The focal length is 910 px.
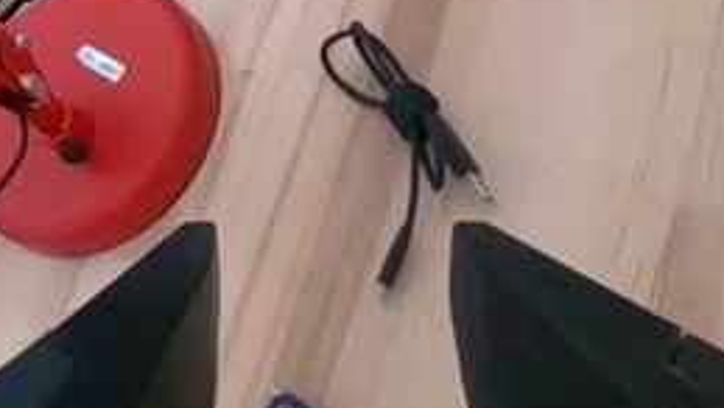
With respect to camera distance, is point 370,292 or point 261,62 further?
point 261,62

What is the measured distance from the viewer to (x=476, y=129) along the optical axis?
1.305ft

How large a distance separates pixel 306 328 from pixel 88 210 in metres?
0.118

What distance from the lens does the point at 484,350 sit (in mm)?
97

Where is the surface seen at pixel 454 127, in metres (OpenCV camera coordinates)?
(0.039, -0.034, 0.401)

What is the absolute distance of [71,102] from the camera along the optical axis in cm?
43.7

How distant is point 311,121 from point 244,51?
5.7cm

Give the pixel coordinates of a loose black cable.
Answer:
[406,132]

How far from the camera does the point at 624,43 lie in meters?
0.389

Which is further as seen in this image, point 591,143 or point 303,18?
point 303,18

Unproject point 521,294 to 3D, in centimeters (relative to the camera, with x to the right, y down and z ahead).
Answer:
(1.4, 0.8, 8.6)

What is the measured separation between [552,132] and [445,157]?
0.045m

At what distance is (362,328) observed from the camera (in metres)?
0.387

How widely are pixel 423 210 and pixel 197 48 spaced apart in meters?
0.140

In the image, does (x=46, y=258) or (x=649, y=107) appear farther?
(x=46, y=258)

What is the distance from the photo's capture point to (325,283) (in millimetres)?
398

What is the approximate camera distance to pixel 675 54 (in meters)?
0.380

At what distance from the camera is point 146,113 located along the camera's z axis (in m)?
0.424
